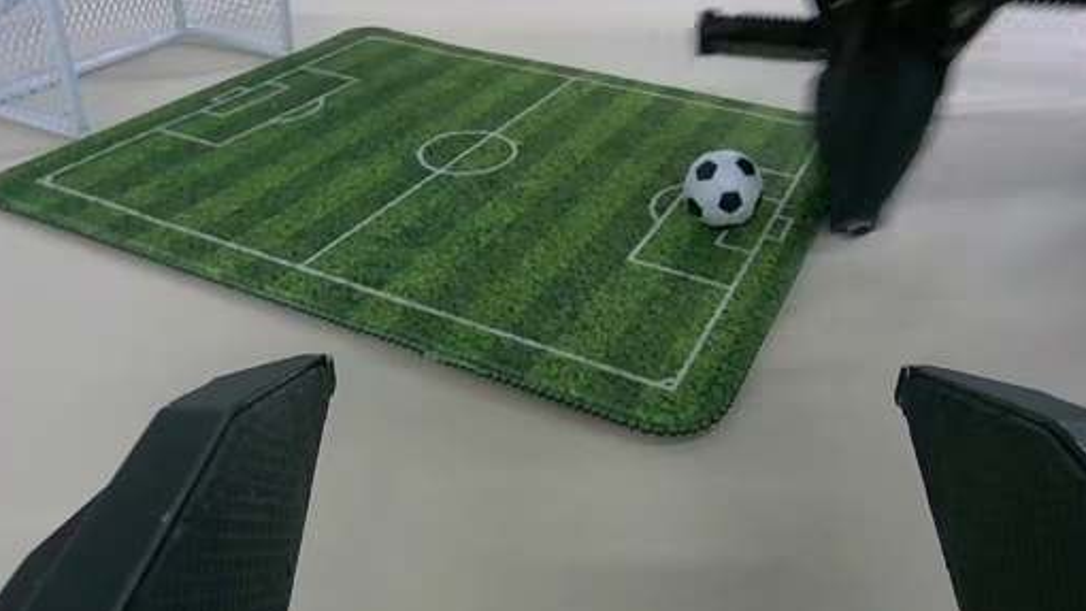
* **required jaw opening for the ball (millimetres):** 24
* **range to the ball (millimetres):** 246
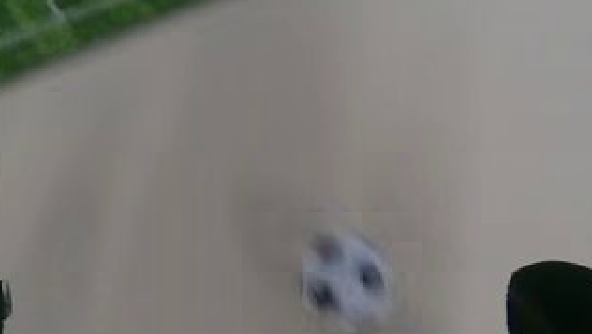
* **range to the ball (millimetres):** 189
